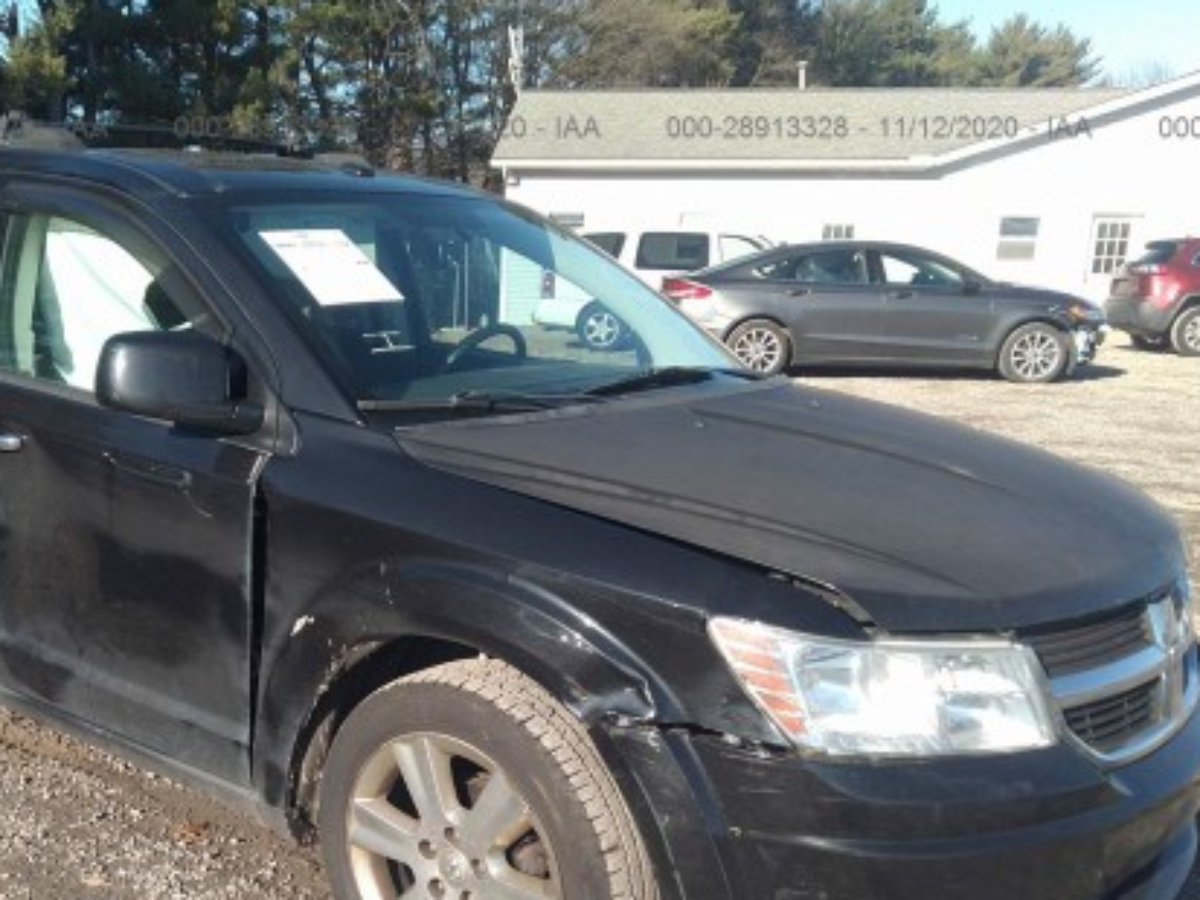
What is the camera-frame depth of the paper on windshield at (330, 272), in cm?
333.0
